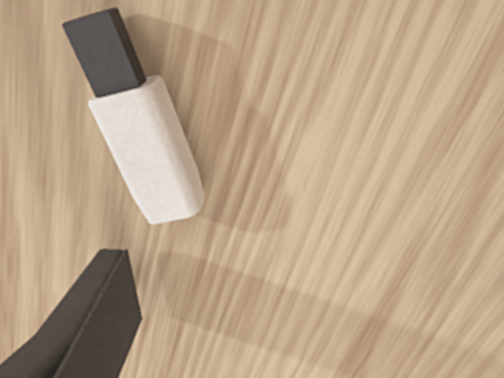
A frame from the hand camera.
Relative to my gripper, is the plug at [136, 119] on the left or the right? left
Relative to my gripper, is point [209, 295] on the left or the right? left
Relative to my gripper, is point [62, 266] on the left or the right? left
